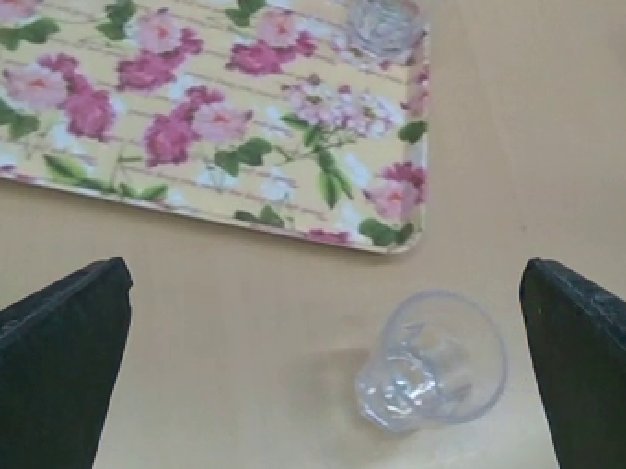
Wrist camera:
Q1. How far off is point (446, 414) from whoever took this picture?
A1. 401 mm.

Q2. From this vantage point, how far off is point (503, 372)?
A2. 413 mm.

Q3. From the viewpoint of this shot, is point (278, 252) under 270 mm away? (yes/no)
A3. No.

